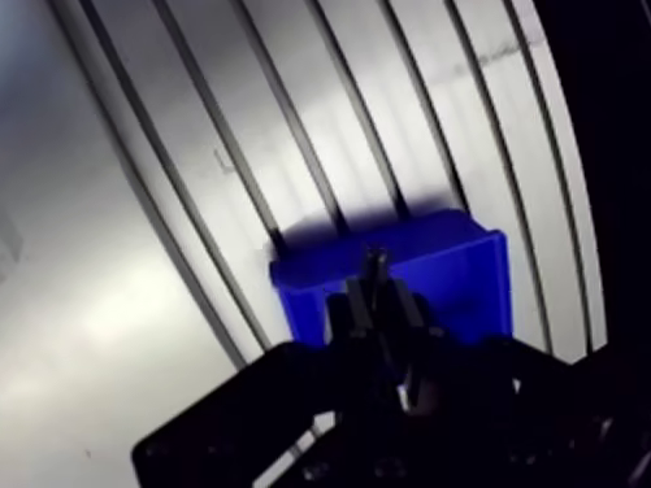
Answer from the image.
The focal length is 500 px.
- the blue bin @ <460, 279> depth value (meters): 0.41
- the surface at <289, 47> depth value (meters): 0.34
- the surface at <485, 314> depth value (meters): 0.39
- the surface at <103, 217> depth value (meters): 0.36
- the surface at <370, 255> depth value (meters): 0.19
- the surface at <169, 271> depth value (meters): 0.38
